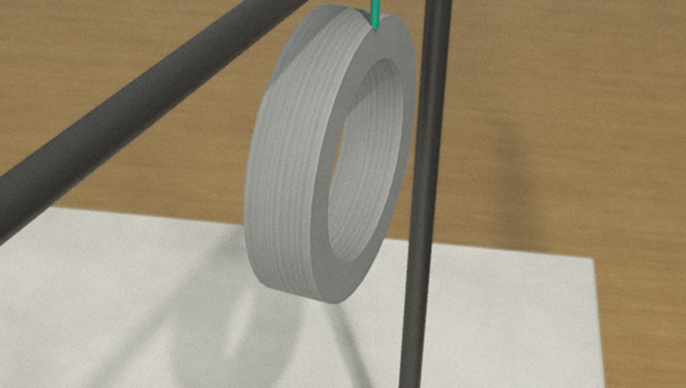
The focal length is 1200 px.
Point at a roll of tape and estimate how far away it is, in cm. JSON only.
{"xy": [309, 146], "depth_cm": 38.4}
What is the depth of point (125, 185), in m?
2.539
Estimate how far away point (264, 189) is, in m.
0.391
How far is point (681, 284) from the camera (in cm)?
228.6
